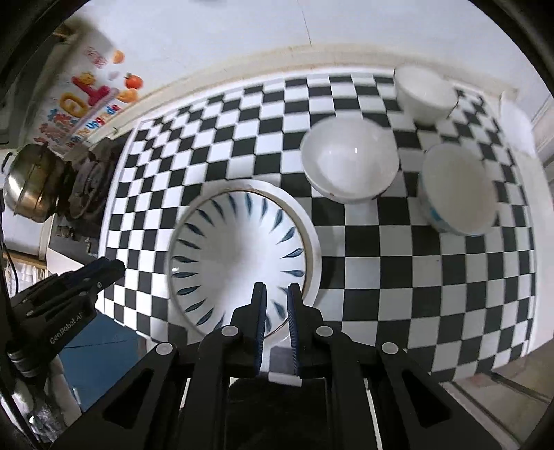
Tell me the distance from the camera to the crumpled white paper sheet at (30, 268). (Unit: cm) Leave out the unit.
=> Not found
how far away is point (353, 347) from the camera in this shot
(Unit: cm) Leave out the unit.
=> 6.5
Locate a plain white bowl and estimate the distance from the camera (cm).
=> (349, 159), 25.8 cm
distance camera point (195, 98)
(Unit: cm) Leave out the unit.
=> 39.4
